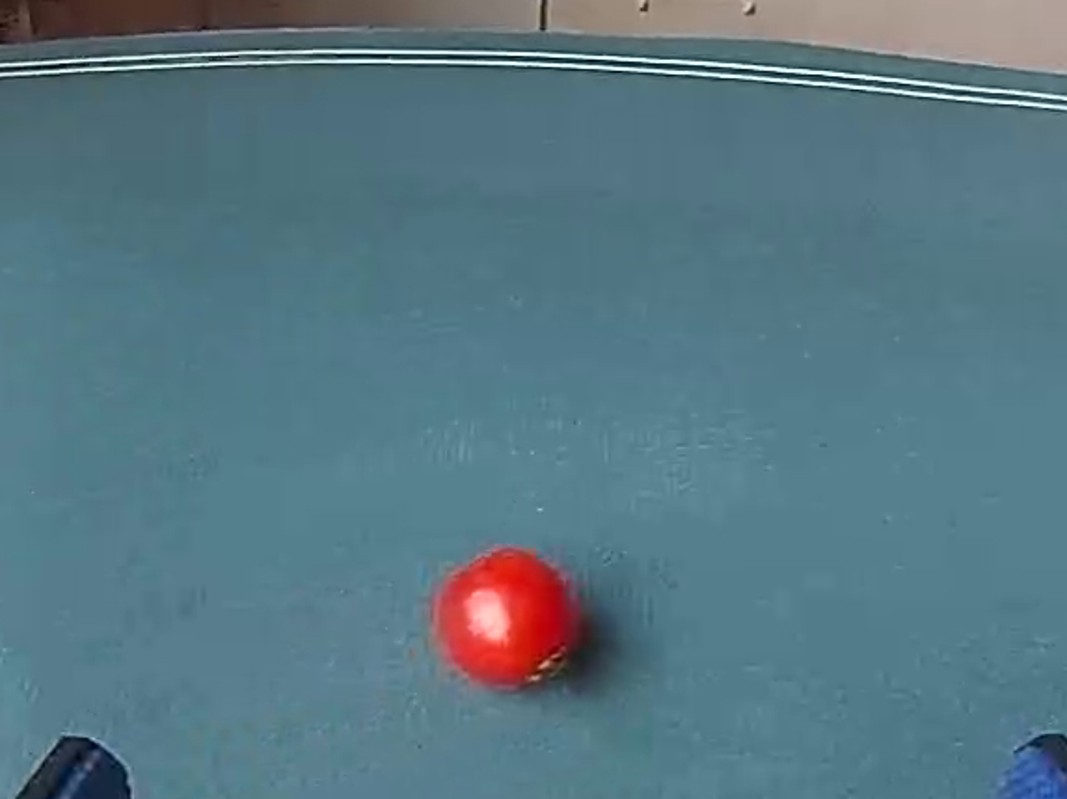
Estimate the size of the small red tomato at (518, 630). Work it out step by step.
Actual span ≈ 3.0 cm
Edges: (458, 569), (558, 670)
Span in pixels = √((558 - 458)² + (670 - 569)²) = 142 px
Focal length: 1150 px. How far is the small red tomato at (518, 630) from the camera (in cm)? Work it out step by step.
Distance = focal length · actual span / span in pixels = 1150 · 3.0 / 142 = 24.3 cm
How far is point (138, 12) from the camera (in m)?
1.349
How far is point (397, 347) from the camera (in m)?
0.326
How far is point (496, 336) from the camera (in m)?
0.333
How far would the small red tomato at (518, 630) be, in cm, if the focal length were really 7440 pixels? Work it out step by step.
Distance = focal length · actual span / span in pixels = 7440 · 3.0 / 142 = 157.2 cm
